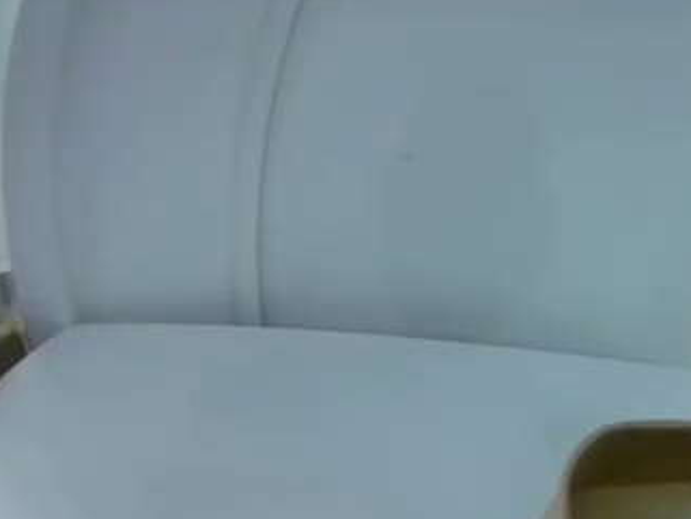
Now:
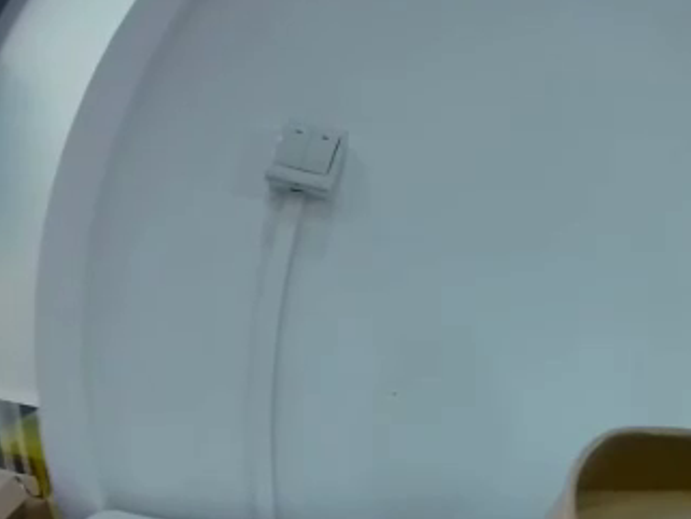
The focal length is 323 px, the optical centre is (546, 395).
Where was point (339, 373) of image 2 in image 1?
[344, 130]
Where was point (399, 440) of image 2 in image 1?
[411, 221]
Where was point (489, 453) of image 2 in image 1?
[517, 256]
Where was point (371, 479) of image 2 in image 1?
[374, 268]
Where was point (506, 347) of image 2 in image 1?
[550, 127]
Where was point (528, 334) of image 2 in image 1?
[577, 118]
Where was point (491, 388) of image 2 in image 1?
[527, 174]
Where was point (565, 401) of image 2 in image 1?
[609, 212]
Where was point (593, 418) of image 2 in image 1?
[637, 243]
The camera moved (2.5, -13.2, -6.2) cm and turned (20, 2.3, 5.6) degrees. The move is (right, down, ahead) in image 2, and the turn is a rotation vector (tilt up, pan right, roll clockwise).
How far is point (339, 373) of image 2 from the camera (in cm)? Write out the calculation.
Match in image 1: (344, 130)
Lens distortion: too large to triangulate
Depth by eye ≈ 39.5 cm
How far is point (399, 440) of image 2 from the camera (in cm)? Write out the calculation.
Match in image 1: (411, 221)
Lens distortion: too large to triangulate
Depth by eye ≈ 46.4 cm
